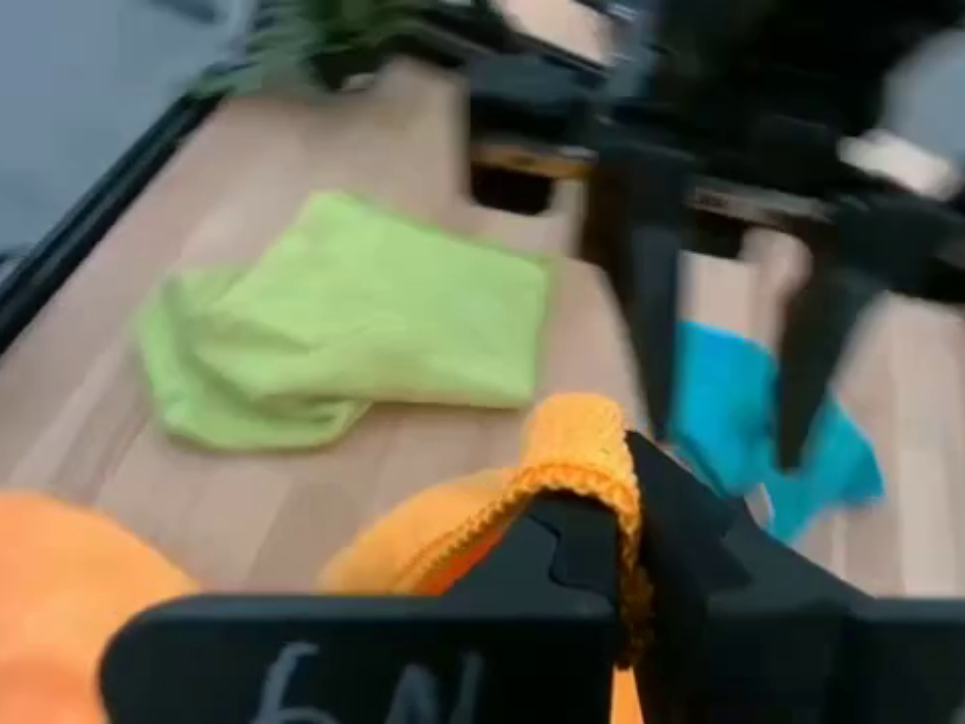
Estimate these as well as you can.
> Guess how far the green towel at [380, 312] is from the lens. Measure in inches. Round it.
The distance between the lens and the green towel at [380, 312] is 17 inches.
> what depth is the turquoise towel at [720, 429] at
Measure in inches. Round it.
The z-distance from the camera to the turquoise towel at [720, 429] is 18 inches.
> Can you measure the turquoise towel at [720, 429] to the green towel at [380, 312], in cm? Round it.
distance from the turquoise towel at [720, 429] to the green towel at [380, 312] is roughly 25 centimeters
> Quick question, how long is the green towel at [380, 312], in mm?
In real life, the green towel at [380, 312] is about 289 millimeters long.
